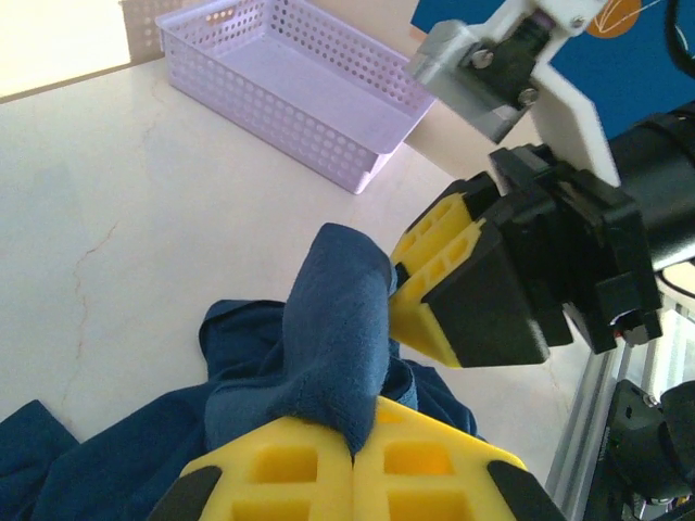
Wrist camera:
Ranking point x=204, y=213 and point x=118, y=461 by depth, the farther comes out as point x=204, y=213.
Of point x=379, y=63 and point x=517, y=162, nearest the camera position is point x=517, y=162.
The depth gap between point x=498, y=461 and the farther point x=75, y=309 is 30.5 centimeters.
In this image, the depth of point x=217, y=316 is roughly 38.6 centimeters.
